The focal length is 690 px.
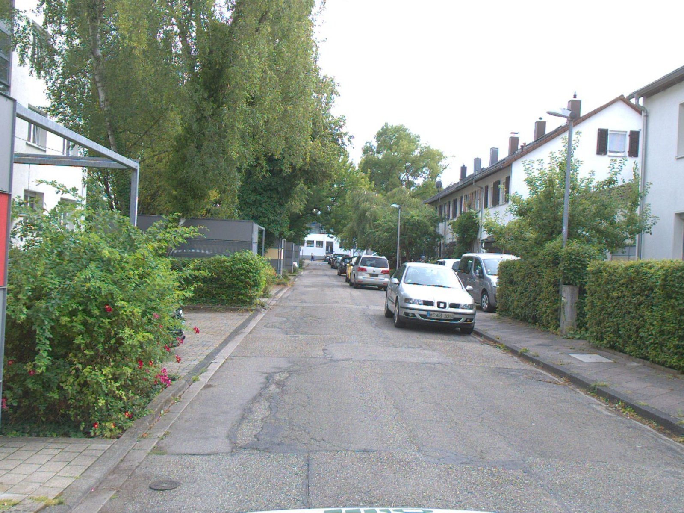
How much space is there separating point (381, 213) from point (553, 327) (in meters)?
35.5

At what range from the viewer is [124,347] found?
237 inches

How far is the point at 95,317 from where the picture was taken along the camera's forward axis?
19.1 ft

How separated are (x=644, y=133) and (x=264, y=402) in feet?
52.5

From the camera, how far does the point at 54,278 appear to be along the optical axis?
5784 mm

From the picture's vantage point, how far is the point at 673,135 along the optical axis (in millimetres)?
17763

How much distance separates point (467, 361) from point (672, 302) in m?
3.05

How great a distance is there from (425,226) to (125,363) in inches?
1604

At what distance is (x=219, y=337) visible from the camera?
12491 mm

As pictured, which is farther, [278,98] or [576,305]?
[278,98]

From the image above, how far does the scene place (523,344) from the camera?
12.7 meters

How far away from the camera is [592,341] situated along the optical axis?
12922mm

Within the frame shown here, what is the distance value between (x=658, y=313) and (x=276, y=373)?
576 centimetres

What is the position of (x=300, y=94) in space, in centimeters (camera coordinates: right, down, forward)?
(-115, -427, 1901)

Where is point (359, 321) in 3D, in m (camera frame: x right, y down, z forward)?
(0.41, 1.43, 15.90)

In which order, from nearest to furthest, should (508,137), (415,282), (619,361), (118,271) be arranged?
1. (118,271)
2. (619,361)
3. (415,282)
4. (508,137)

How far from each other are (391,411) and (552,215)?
436 inches

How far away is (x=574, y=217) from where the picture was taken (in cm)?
1653

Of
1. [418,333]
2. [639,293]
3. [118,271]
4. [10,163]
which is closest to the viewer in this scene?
[10,163]

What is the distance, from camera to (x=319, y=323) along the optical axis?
1508 cm

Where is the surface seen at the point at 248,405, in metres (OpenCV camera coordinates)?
(-0.98, 1.48, 7.23)

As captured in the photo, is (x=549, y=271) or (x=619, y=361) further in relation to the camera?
(x=549, y=271)
